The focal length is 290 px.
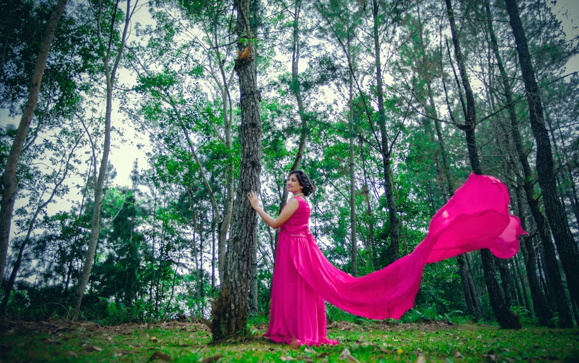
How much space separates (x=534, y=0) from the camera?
29.7ft

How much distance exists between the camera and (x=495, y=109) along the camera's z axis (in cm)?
1110

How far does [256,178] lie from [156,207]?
19.6 meters

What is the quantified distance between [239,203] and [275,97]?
9847mm

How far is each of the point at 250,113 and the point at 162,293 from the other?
57.9ft

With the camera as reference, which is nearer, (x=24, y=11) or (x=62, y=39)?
(x=24, y=11)

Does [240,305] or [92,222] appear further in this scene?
[92,222]

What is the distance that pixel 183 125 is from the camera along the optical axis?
12.3 meters

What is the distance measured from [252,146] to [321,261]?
1991 millimetres

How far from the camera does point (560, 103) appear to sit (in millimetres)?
9570

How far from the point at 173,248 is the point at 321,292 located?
694 inches

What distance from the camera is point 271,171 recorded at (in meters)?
18.8

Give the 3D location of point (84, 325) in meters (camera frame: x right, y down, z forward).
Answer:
(-4.16, 2.92, 5.91)

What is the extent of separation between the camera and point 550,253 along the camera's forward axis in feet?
25.5

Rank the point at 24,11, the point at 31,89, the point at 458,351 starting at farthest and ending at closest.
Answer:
the point at 24,11
the point at 31,89
the point at 458,351

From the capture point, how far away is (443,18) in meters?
8.05

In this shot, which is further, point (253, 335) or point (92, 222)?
point (92, 222)

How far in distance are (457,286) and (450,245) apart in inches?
699

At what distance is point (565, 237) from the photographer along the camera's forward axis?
6250mm

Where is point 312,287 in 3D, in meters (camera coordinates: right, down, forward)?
(0.30, 1.41, 3.88)

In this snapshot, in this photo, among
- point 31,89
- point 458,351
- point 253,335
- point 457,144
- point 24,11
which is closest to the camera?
point 458,351

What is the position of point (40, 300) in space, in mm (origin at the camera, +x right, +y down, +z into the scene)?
(-7421, 3551, 8656)

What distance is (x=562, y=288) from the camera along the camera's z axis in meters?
7.54
